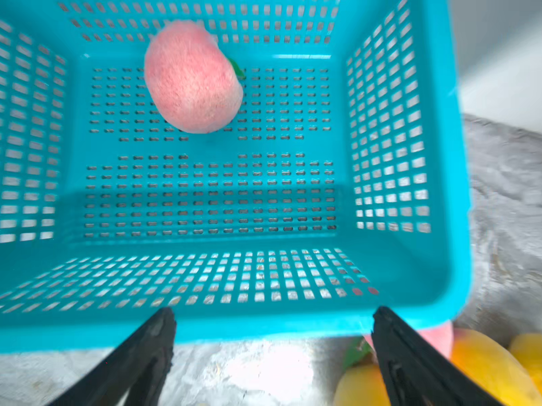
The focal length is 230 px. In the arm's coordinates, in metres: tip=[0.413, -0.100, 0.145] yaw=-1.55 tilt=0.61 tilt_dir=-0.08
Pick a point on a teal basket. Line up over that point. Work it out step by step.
Teal basket: at (279, 223)
Going straight down, the gripper lands at: (270, 286)
Gap right in the picture ≈ 0.013 m
Gap up in the picture ≈ 0.039 m
Picture right, in the arm's axes = (cos(yaw), sin(yaw)) = (cos(-1.55), sin(-1.55)) = (0.021, -1.000)
Picture up, in the arm's axes = (-sin(yaw), cos(yaw)) = (1.000, 0.021)
Move = gap right × picture right + gap up × picture up = 0.013 × (0.021, -1.000) + 0.039 × (1.000, 0.021) = (0.039, -0.012) m
New position = tip + move = (0.413, -0.100) + (0.039, -0.012) = (0.452, -0.112) m
Distance to move = √(0.039² + (-0.012)²) = 0.041 m
Lined up already (within 0.02 m)? 0.041 ≥ 0.02, so no
